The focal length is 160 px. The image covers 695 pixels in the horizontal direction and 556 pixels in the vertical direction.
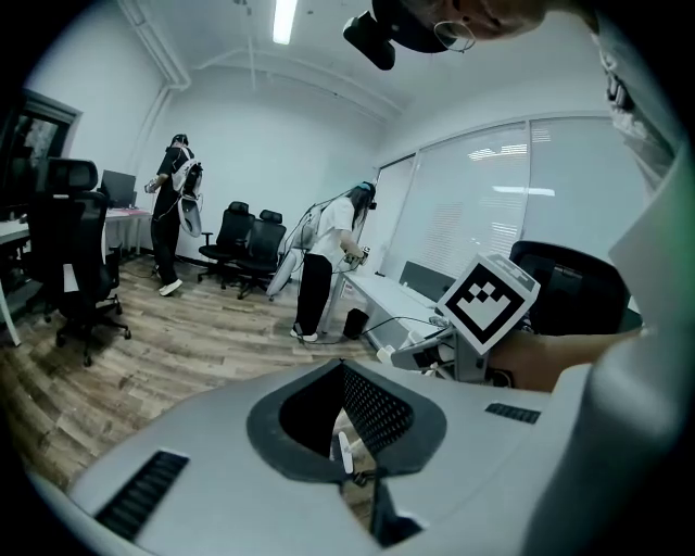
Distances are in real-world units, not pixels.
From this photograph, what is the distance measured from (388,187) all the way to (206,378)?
9.515 feet

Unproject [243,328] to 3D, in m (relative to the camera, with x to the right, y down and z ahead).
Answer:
(-0.962, 0.473, 1.381)

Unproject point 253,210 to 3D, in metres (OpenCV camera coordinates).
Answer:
(-1.415, -1.067, 2.239)

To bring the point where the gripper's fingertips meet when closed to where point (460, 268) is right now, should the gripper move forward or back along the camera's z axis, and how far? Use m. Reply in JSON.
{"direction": "forward", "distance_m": 0.974}

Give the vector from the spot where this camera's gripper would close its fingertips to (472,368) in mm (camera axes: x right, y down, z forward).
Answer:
(111, 30, 8)

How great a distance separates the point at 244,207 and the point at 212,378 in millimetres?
2218

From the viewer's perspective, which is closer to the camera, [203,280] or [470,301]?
[470,301]

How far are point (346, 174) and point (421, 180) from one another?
1420 mm

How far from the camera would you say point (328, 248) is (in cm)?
129.7

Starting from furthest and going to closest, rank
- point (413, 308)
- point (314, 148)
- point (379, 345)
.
point (314, 148) → point (379, 345) → point (413, 308)

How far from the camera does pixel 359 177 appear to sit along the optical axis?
2581 mm

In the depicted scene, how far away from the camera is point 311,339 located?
1.553 meters

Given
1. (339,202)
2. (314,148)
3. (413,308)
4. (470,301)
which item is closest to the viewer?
(470,301)

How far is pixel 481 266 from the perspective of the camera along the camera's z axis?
120 mm

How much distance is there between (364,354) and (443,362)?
1.640 m

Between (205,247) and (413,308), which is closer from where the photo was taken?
(413,308)

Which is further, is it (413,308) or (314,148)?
(314,148)

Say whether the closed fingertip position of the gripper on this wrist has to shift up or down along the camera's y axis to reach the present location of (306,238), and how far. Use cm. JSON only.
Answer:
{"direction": "up", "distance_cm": 38.3}

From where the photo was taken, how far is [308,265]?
1.315 meters

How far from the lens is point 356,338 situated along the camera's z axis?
6.224 feet

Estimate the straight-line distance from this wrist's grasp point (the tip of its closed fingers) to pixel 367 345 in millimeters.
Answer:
1859

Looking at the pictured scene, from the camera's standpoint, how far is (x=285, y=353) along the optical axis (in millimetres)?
1295

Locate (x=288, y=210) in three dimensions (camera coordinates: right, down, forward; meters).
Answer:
(-0.897, -1.090, 2.407)

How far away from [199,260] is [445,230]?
3.399 meters

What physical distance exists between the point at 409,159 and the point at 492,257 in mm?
2447

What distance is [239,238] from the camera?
2151mm

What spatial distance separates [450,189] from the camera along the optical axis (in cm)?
124.1
